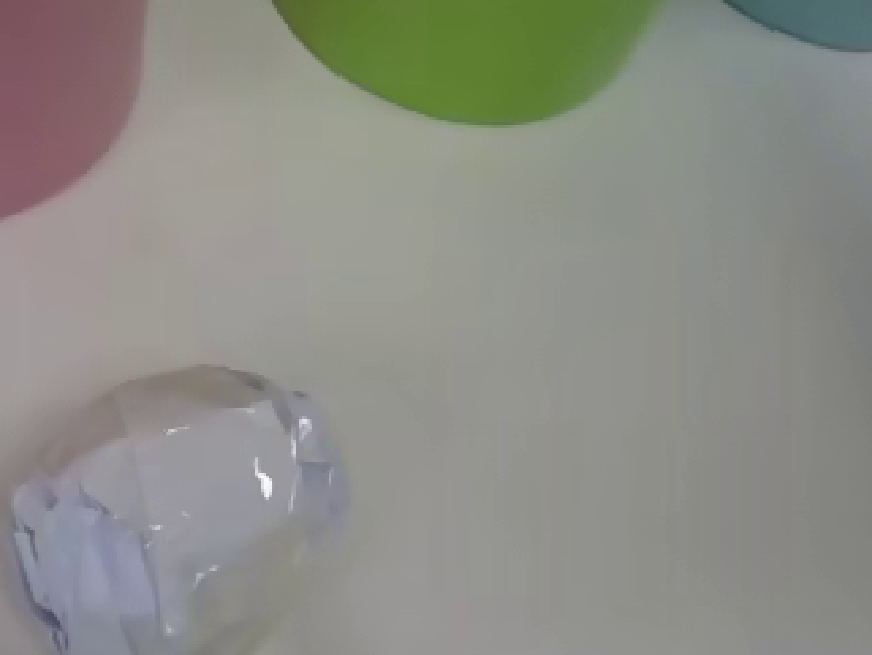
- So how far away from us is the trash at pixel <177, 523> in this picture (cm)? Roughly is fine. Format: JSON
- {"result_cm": 22}
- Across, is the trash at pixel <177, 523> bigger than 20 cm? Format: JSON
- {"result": false}
